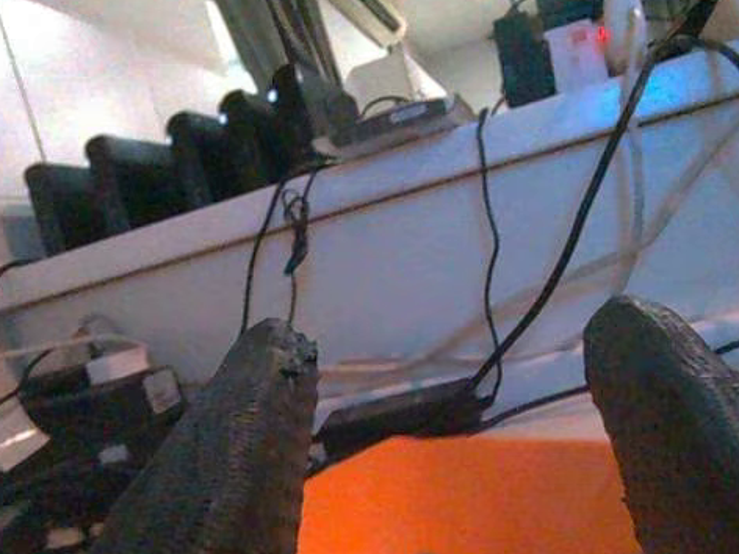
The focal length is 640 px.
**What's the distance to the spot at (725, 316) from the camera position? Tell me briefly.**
Roughly 47.6 cm from the viewpoint.

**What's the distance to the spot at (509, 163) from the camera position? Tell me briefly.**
Roughly 50.2 cm from the viewpoint.

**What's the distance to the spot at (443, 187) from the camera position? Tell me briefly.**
Roughly 52.1 cm from the viewpoint.

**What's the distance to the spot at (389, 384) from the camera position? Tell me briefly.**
Roughly 55.6 cm from the viewpoint.

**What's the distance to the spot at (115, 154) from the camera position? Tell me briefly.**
Roughly 66.7 cm from the viewpoint.

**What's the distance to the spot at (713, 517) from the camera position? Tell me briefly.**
Roughly 6.3 cm from the viewpoint.

